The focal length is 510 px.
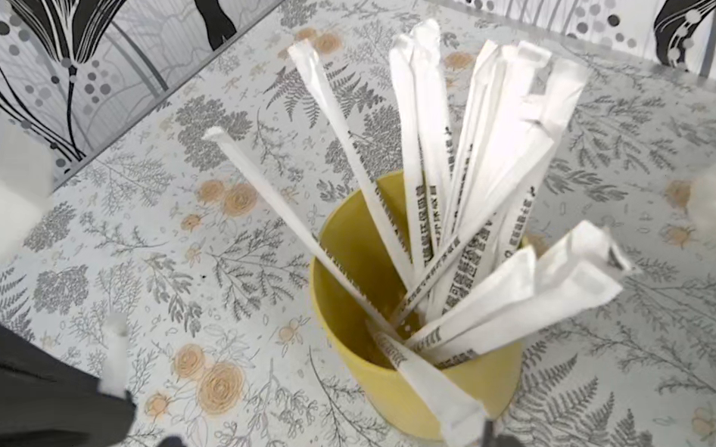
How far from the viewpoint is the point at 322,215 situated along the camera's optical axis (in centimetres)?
49.4

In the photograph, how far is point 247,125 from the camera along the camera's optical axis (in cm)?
58.8

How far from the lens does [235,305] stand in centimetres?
46.3

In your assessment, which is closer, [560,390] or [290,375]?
[560,390]

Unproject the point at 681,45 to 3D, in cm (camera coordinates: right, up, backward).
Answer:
(31.7, 16.6, -50.1)

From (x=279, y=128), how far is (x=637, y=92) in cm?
36.8

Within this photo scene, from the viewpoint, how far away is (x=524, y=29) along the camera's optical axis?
58.2 cm

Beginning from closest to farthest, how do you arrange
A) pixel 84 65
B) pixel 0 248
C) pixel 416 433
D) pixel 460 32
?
1. pixel 0 248
2. pixel 416 433
3. pixel 460 32
4. pixel 84 65

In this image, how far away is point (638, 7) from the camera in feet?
1.656

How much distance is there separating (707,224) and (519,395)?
0.170m

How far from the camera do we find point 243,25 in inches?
30.82

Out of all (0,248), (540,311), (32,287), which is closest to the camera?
(0,248)

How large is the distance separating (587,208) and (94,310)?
0.461m

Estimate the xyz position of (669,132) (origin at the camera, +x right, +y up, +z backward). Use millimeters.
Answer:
(277, 78, -461)

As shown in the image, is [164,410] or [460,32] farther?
[460,32]

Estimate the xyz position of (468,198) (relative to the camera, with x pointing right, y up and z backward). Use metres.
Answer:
(0.058, 0.014, -0.272)

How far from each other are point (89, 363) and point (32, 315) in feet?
0.324

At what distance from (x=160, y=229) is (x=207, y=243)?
0.064 meters

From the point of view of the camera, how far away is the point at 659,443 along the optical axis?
0.342m

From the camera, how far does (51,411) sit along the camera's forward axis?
177 millimetres

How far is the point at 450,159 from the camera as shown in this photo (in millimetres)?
284

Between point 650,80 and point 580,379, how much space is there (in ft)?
0.960
